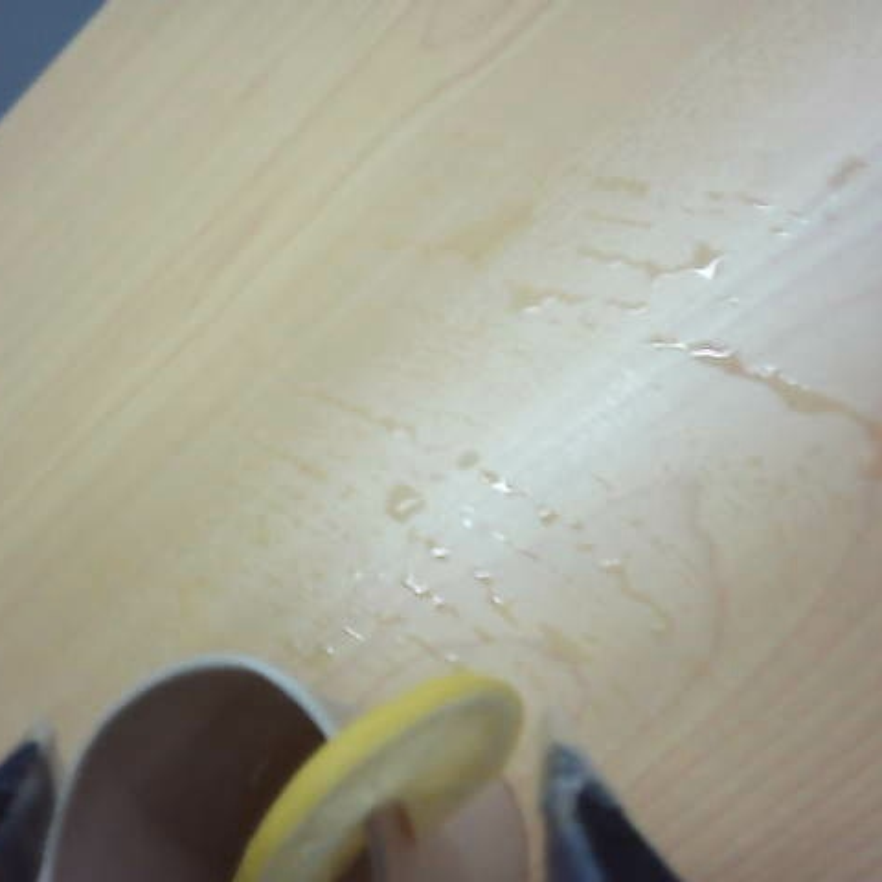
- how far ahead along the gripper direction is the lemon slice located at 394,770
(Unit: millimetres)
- Approximately 20 mm.
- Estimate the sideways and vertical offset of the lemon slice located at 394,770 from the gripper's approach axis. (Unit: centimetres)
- Move the gripper 1.2 cm to the right and 2.2 cm down.
